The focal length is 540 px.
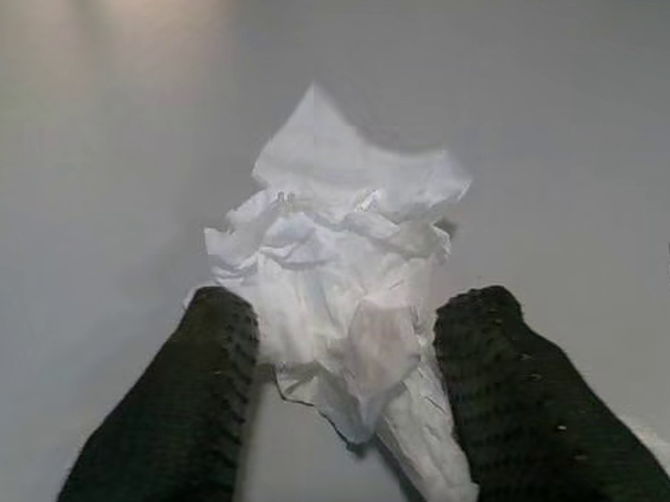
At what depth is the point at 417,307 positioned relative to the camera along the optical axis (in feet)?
0.344

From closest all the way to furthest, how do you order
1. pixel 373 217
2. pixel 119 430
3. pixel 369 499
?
pixel 119 430 → pixel 369 499 → pixel 373 217

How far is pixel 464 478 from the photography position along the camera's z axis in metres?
0.080

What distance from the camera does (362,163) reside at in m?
0.132

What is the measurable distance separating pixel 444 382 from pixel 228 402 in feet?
0.127

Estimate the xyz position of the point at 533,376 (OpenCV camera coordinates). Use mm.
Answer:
(26, 17, 72)

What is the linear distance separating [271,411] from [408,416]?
0.031 metres

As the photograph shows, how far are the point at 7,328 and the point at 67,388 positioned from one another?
0.027 metres

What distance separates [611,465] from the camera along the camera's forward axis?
0.061 meters

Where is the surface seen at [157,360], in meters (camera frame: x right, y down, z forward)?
(-0.024, 0.015, 0.073)

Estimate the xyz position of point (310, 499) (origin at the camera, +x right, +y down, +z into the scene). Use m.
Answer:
(-0.004, 0.043, 0.091)

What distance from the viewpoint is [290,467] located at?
9.6 cm

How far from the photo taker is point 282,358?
0.101 metres

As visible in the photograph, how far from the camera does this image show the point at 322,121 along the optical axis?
14.1cm

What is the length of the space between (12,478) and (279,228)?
0.066 meters

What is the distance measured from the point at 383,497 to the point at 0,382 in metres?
0.080

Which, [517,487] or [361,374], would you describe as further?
[361,374]

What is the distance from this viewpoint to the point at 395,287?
105 mm

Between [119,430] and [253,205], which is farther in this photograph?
[253,205]

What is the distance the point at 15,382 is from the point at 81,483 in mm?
61

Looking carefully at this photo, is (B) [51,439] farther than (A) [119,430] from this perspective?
Yes

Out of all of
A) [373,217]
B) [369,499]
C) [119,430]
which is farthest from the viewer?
[373,217]

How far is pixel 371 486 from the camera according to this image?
9.2 centimetres
